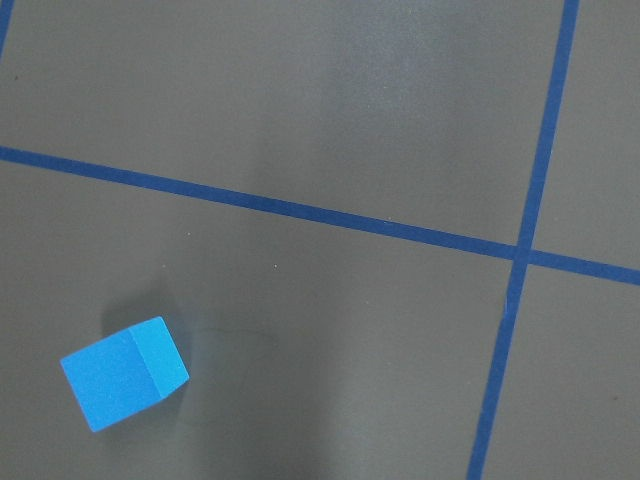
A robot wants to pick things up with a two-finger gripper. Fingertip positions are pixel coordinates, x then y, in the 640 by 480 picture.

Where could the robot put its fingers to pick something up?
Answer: [[102, 317], [153, 418]]

